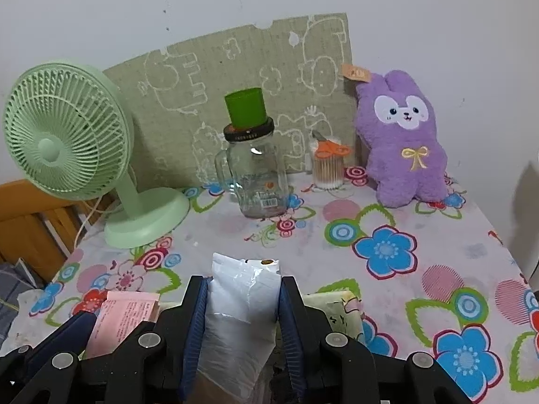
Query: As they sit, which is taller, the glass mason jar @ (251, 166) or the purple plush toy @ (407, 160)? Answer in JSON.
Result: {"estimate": "purple plush toy"}
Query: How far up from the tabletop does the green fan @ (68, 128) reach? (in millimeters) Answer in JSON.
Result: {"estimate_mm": 302}
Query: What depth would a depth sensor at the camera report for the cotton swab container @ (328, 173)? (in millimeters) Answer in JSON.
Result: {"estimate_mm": 449}
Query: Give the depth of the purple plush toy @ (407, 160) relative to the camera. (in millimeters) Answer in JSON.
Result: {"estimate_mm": 354}
